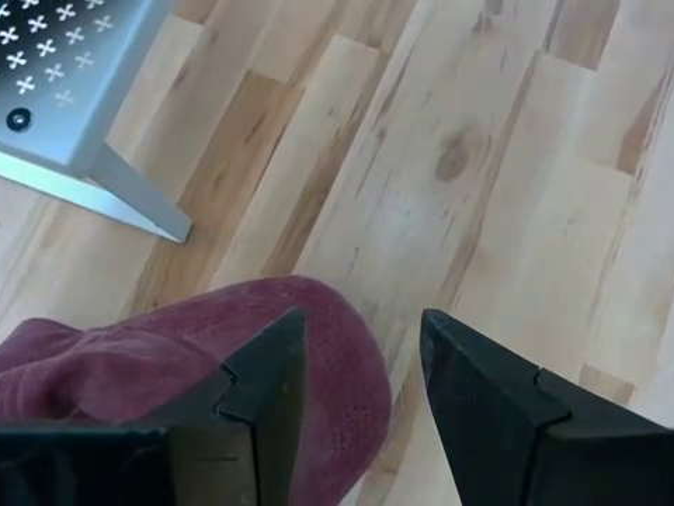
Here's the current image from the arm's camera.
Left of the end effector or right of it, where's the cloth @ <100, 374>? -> left
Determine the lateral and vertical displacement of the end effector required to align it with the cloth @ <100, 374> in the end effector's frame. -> left by 11.0 cm / down by 6.3 cm
